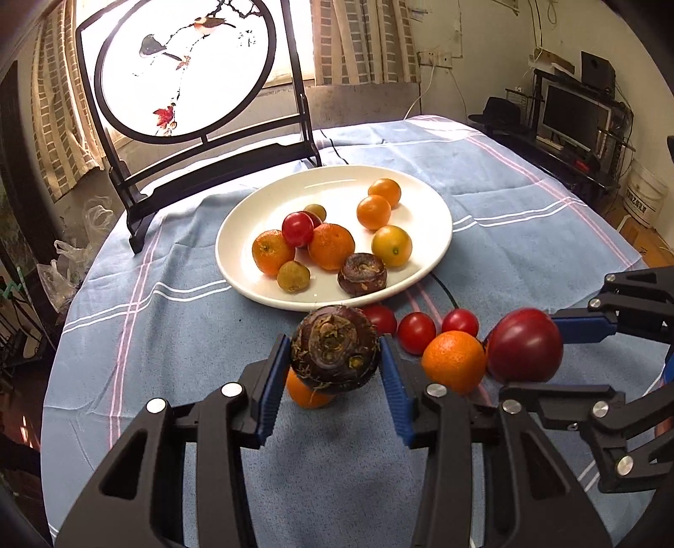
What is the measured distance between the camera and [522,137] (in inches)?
30.88

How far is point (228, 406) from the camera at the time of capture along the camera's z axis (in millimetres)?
69

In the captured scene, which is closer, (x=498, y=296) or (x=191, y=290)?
(x=498, y=296)

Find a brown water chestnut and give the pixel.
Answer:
[334,349]

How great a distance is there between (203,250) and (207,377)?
183 mm

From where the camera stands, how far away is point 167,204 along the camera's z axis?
0.378 metres

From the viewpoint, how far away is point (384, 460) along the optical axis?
13.3 centimetres

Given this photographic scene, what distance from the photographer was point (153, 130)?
28.3 centimetres

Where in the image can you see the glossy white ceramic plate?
[421, 203]

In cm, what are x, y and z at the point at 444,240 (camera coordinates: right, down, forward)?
(10.0, -3.3, 21.6)

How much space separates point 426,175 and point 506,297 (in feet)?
0.857

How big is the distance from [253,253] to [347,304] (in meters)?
0.105

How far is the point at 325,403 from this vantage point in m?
0.156

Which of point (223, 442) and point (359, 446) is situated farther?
point (359, 446)

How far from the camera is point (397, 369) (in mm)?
91

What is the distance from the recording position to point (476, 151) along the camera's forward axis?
0.435m

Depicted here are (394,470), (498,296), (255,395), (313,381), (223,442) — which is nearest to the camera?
(223,442)

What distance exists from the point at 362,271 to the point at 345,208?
138 millimetres

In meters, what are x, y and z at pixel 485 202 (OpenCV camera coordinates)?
(0.219, -0.109, 0.318)
